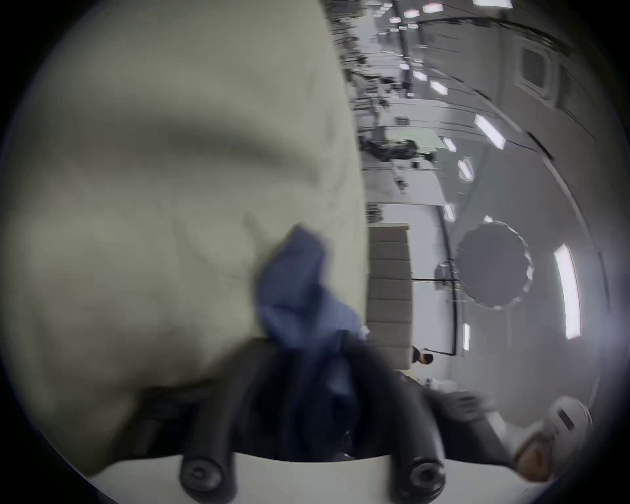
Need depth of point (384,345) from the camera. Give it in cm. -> 106 cm, roughly.
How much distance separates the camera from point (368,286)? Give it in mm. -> 1296 mm.
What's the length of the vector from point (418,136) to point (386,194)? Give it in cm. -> My estimate is 187 cm.
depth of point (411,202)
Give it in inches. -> I'd say 108 in.
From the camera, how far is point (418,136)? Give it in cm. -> It's roughly 319 cm from the lens.
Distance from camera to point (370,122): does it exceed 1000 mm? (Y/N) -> Y.
